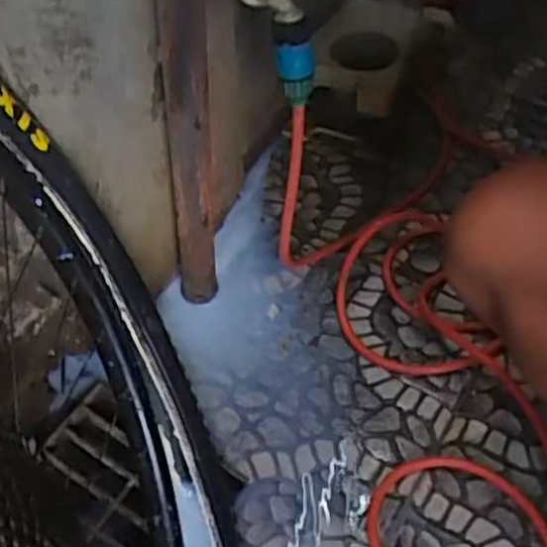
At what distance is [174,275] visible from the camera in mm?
924

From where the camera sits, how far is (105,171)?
2.403 feet

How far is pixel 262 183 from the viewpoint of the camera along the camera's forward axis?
1054mm

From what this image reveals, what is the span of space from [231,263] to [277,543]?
36.0cm

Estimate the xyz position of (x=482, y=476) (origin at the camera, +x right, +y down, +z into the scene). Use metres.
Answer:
(0.208, 0.202, 0.771)

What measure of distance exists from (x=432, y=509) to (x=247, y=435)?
0.20 metres

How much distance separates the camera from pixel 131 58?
70.1 centimetres

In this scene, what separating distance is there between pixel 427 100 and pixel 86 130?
0.58 m

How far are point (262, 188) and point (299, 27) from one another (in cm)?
42.2

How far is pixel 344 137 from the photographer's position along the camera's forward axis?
3.699ft

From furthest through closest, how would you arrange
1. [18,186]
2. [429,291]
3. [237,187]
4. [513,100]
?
[513,100] > [237,187] > [429,291] > [18,186]

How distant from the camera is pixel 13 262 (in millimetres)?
661

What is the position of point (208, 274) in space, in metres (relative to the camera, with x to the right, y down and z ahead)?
(-0.077, 0.001, 0.901)

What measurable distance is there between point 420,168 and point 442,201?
10.8 cm

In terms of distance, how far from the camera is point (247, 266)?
3.158 feet

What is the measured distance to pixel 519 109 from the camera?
1.15 metres

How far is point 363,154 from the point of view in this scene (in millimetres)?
1108

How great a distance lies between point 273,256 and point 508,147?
1.286 feet

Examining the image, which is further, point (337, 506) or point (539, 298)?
point (337, 506)

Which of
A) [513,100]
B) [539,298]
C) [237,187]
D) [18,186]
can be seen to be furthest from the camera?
[513,100]

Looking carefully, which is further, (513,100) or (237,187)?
(513,100)

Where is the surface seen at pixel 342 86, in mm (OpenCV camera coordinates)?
(98, -265, 1067)

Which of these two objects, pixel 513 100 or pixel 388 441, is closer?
pixel 388 441
